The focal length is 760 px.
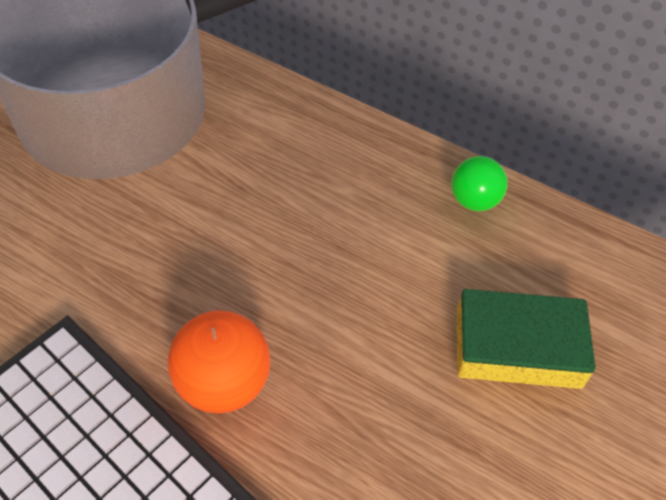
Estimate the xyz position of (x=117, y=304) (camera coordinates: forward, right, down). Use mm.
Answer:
(551, -157, 39)

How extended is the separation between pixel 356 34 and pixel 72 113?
525 mm

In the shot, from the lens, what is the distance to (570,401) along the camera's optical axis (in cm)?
51.7

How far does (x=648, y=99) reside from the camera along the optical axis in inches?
32.76

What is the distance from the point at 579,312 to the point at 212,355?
0.250 metres

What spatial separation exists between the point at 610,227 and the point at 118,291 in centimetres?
38.2

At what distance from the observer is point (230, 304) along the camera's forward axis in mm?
554

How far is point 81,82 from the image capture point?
2.241ft

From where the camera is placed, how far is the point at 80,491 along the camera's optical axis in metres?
0.453

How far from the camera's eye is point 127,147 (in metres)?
0.599

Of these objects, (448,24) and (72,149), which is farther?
(448,24)

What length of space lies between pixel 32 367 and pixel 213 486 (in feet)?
0.490

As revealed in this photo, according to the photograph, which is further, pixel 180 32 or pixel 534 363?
pixel 180 32

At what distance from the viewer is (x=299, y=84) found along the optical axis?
69.5 centimetres

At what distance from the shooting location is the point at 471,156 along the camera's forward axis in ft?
2.125

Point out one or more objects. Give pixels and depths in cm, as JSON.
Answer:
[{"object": "sponge", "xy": [524, 338], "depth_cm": 51.1}, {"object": "pot", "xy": [98, 59], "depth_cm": 70.2}, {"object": "ball", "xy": [479, 184], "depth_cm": 58.0}]

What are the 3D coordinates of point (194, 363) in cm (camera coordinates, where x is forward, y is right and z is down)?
(46.3, -8.4, 6.9)

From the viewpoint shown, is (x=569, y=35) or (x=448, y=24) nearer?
(x=569, y=35)
